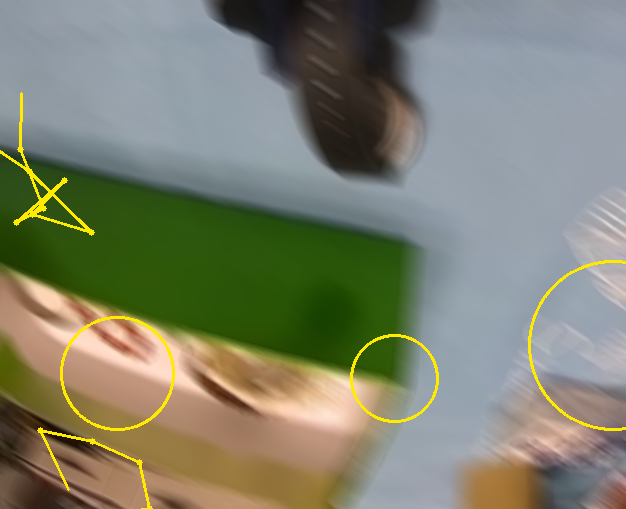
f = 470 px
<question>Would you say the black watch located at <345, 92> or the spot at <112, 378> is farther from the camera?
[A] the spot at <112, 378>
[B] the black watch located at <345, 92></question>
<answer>A</answer>
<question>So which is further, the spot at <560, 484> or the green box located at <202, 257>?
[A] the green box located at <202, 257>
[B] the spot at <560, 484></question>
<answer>B</answer>
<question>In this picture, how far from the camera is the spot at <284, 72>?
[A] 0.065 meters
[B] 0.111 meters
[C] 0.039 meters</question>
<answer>B</answer>
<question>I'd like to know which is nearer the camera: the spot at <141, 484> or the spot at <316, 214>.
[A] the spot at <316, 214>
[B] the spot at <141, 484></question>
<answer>A</answer>
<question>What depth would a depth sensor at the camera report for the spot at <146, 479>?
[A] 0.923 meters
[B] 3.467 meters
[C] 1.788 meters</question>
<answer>C</answer>
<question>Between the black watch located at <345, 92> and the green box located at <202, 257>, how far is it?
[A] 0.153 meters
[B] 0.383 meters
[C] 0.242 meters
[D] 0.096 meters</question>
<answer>D</answer>
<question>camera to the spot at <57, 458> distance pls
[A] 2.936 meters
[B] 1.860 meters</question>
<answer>B</answer>
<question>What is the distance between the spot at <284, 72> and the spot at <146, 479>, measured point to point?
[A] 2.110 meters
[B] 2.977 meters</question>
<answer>A</answer>
